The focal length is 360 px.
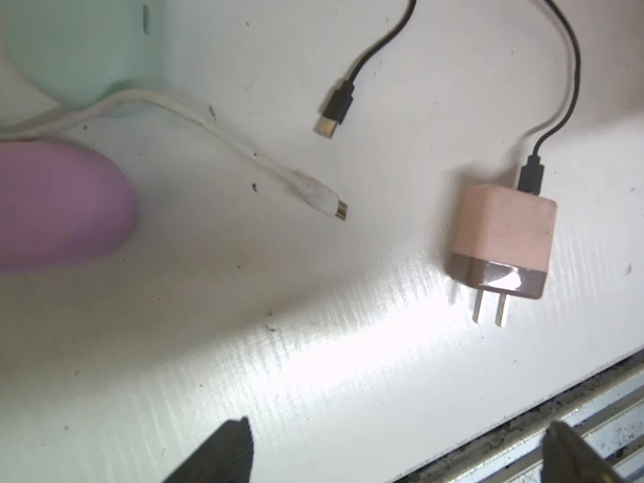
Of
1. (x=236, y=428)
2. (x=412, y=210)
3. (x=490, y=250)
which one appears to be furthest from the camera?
(x=412, y=210)

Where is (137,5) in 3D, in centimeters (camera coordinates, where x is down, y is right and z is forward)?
(-7.3, -5.9, 13.3)

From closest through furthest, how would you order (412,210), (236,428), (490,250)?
(236,428) < (490,250) < (412,210)

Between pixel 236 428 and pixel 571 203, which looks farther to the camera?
pixel 571 203

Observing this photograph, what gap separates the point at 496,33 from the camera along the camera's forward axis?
0.162 meters

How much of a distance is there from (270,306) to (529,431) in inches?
6.15

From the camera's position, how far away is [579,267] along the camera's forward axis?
0.178m

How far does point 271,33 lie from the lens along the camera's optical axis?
0.157 metres

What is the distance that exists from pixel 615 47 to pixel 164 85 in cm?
22.1

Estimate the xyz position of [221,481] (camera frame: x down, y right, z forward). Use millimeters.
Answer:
(49, -21, 86)

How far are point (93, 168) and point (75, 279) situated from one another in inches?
1.81

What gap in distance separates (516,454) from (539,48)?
20.3cm

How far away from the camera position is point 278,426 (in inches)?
6.89

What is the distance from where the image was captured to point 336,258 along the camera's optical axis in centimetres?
16.9

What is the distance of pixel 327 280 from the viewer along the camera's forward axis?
0.556 ft

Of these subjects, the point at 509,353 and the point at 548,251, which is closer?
the point at 548,251

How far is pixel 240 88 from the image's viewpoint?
15.8cm

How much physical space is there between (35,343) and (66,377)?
0.016 m

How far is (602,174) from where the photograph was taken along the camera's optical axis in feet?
0.568

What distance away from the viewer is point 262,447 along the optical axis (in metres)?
0.175

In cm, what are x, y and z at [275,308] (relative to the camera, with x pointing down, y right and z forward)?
(2.8, -1.9, 16.9)

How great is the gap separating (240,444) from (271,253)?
8.2cm

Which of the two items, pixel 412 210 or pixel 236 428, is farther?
pixel 412 210
